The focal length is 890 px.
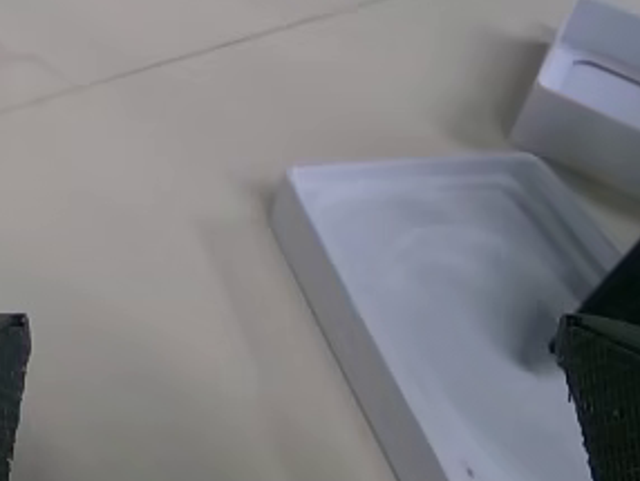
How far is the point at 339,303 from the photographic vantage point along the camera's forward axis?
0.243m

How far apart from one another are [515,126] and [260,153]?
104 mm

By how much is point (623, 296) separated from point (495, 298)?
45 millimetres

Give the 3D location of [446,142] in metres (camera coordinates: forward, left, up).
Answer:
(0.341, -0.047, 0.037)

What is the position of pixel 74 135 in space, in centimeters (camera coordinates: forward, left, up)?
(28.5, 8.1, 3.5)

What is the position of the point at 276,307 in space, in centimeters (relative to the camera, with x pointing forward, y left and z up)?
(25.2, 1.3, -1.9)

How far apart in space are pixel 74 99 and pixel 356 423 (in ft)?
0.498

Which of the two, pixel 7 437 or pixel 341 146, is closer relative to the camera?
pixel 7 437

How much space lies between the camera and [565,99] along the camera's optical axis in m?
0.334

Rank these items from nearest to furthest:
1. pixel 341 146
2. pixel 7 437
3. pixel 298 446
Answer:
pixel 7 437, pixel 298 446, pixel 341 146

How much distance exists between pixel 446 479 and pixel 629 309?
0.071 metres

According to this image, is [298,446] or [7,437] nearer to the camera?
[7,437]

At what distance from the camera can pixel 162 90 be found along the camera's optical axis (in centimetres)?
31.6

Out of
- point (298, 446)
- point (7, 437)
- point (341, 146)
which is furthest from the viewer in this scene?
point (341, 146)

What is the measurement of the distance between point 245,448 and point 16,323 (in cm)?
12.4

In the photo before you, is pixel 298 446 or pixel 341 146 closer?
pixel 298 446

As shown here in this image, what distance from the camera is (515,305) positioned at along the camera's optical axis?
0.277 m

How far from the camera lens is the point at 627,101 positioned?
0.399 meters

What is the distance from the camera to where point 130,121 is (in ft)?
0.980

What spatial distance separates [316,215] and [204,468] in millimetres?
87

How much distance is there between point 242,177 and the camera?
0.291 metres

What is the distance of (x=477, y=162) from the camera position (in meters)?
0.314

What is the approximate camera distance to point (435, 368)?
24.9cm
